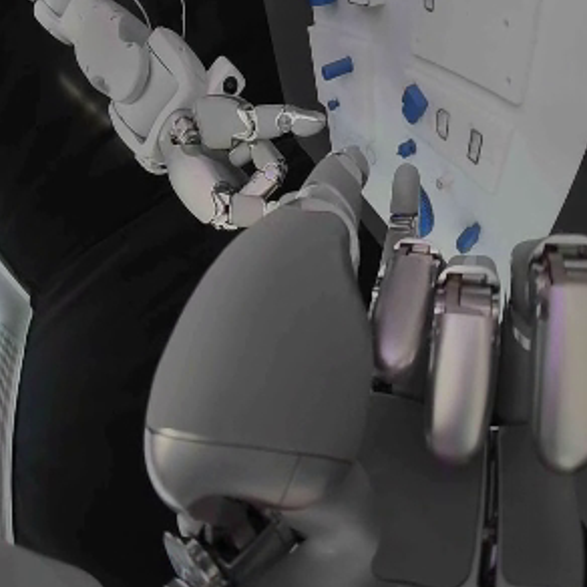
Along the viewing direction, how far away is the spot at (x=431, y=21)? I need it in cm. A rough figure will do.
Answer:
14 cm
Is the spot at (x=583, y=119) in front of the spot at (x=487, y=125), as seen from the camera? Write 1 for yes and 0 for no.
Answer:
1
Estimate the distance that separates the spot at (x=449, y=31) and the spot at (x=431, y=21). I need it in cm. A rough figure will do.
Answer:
2 cm
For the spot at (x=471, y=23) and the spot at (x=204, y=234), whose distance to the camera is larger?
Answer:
The spot at (x=204, y=234)
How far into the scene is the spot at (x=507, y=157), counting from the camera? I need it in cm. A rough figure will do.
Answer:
14 cm
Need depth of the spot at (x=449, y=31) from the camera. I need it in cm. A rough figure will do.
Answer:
13 cm
